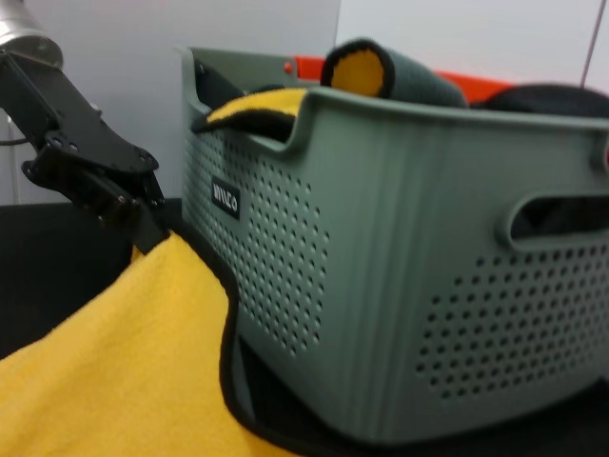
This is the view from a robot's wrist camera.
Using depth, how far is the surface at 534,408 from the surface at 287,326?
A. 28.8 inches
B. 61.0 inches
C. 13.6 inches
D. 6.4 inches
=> D
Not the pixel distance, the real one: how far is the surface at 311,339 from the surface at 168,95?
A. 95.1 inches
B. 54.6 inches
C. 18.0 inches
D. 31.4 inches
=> C
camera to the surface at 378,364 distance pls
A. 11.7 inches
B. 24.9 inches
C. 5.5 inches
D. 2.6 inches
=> A
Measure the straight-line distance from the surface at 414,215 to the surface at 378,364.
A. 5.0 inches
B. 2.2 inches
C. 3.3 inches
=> C
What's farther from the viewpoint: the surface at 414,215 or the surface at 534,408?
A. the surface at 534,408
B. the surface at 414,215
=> A
